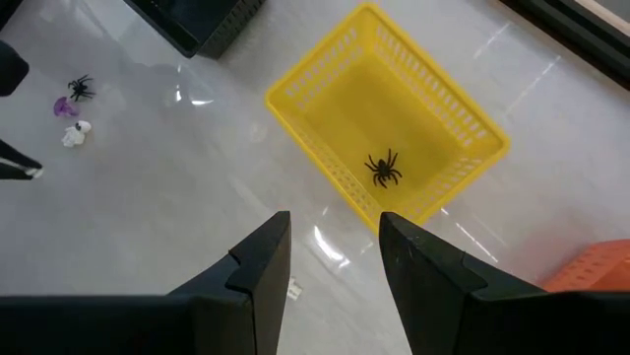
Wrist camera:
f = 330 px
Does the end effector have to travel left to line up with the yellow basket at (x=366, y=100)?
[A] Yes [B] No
[B]
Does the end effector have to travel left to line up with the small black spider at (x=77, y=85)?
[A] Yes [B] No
[A]
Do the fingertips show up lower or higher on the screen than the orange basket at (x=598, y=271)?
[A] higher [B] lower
[A]
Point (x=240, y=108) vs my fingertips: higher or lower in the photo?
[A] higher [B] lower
[A]
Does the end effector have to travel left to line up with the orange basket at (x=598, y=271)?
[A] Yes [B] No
[B]
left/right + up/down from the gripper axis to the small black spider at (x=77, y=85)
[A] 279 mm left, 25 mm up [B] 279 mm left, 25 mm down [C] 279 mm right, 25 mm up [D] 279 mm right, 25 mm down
[A]
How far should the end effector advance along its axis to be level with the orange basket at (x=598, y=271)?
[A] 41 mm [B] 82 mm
[B]
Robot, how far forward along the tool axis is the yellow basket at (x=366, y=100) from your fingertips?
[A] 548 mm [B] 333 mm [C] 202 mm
[C]
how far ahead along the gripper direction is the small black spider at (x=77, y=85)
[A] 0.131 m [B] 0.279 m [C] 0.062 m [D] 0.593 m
[B]
